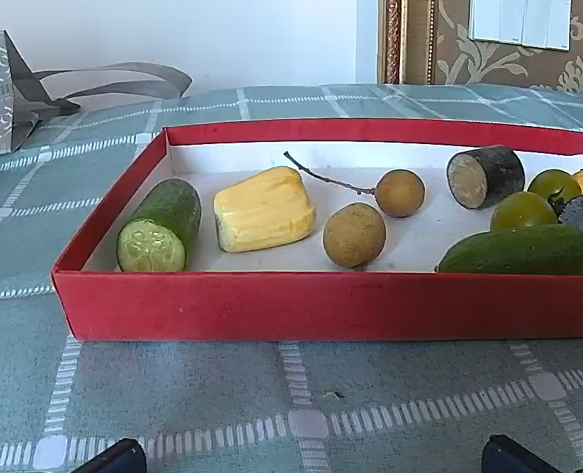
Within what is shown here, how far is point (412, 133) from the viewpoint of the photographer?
34.2 cm

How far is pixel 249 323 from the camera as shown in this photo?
19.0cm

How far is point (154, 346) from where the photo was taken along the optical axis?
0.196m

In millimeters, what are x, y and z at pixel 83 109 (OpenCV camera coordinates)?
(-250, -161, 583)

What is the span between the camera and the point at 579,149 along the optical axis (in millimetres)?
337

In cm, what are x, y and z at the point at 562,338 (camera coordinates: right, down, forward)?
(11.2, 3.9, 19.1)

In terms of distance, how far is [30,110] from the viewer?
0.482 metres

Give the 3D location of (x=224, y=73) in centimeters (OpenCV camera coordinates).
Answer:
(-9.8, -24.1, 73.3)

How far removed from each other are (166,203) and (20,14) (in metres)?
0.605

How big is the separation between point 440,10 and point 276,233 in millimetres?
542

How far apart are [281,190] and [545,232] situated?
0.124 metres

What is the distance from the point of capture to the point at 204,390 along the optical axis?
0.175 metres

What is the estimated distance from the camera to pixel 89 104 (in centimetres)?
57.7

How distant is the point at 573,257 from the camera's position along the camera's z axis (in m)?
0.192

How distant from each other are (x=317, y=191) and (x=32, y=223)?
7.15 inches

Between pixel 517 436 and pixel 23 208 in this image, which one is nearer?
pixel 517 436

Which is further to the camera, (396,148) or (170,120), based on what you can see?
(170,120)

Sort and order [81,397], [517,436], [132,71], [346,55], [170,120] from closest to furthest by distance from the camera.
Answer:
[517,436] < [81,397] < [170,120] < [132,71] < [346,55]

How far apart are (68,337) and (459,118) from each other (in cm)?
40.4

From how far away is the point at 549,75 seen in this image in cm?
70.5

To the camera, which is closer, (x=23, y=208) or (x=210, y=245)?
(x=210, y=245)

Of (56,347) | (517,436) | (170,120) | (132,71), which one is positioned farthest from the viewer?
(132,71)

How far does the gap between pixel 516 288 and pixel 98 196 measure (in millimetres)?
273
